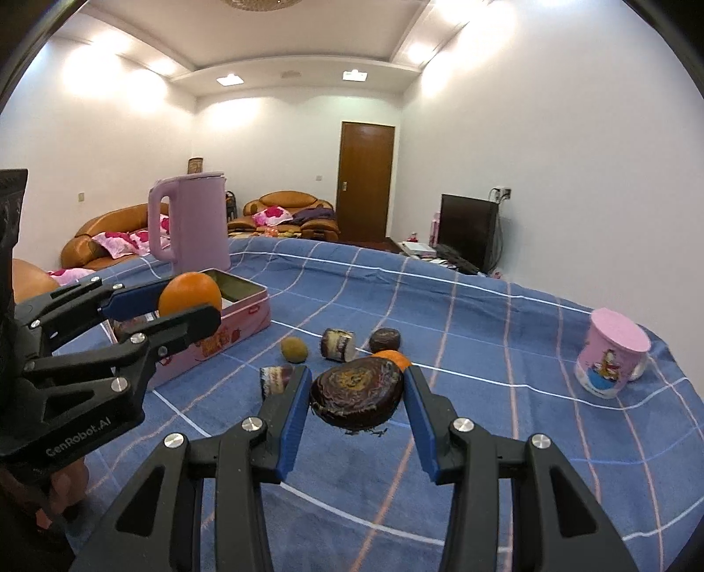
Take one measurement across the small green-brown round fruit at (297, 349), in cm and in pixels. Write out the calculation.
Physical size ≈ 2.9 cm
Edges: (280, 349), (308, 349)
Size in pixels = 308 - 280 = 28 px
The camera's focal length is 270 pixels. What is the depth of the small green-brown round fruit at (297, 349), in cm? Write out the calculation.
Depth = focal length * physical size / size in pixels = 270 * 2.9 / 28 = 28.0 cm
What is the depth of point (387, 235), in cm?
461.1
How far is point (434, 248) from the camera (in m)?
2.272
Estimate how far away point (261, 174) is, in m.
3.874
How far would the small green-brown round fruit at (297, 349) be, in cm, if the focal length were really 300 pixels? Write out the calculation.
Depth = focal length * physical size / size in pixels = 300 * 2.9 / 28 = 31.1 cm
